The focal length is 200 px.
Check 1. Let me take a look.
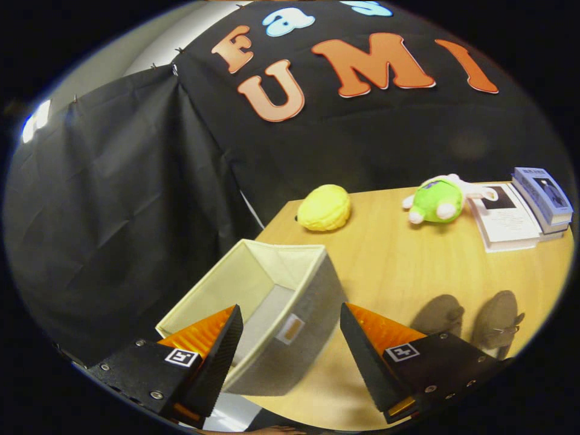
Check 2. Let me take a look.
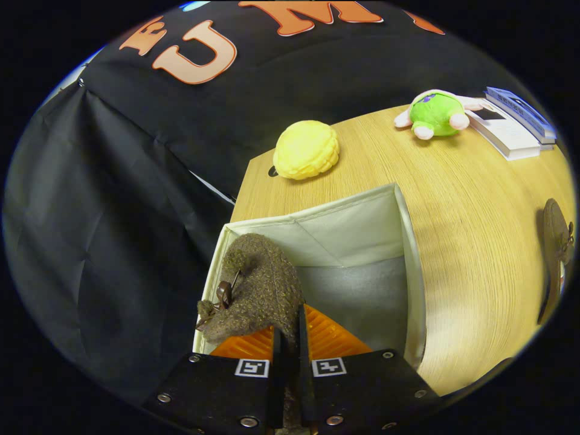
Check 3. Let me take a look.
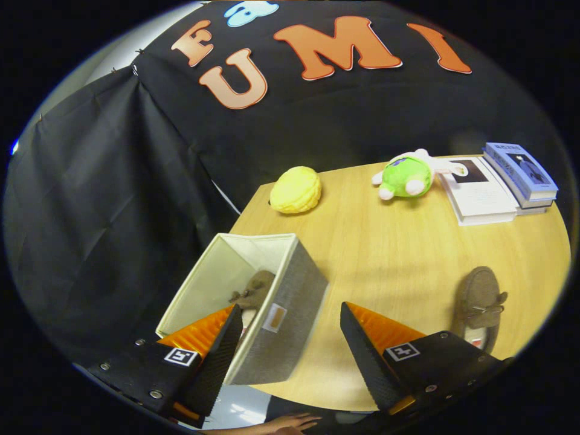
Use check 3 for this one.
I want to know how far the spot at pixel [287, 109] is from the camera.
66.2 cm
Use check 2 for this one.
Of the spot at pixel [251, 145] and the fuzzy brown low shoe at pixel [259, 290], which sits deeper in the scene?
the spot at pixel [251, 145]
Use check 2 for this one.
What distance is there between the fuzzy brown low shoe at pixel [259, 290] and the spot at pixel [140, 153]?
85.3 cm
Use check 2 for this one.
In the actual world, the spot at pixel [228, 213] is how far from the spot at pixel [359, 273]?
82.1 cm
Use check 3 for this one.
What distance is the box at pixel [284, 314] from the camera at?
23.2 cm
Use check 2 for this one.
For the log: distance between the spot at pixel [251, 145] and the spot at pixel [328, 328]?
78.7 cm
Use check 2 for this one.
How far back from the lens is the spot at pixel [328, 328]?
9.8 cm
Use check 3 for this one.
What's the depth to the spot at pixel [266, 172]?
93.4 cm
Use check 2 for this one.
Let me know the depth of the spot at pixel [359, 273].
25.7 cm
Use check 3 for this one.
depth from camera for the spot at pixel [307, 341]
28.2 cm
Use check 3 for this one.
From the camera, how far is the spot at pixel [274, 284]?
22.5 cm
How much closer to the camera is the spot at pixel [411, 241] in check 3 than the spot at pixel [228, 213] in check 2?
61.3 cm
